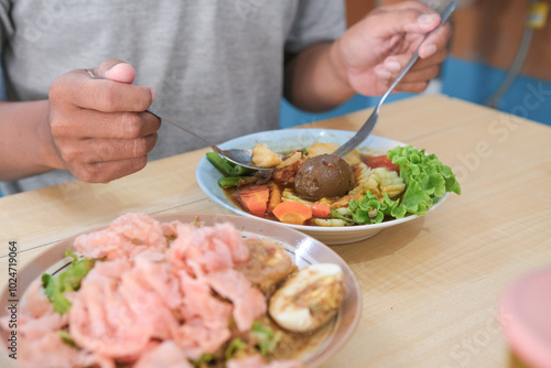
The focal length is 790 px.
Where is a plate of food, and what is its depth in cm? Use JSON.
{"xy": [328, 182], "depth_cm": 65.3}
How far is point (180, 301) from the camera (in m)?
0.463
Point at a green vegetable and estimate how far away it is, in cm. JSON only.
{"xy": [416, 192], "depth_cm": 63.0}
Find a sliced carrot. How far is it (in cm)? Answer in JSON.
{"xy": [292, 213], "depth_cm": 61.8}
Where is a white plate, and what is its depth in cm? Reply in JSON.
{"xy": [300, 142], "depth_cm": 77.9}
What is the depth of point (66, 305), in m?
0.472
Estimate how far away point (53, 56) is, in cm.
81.5
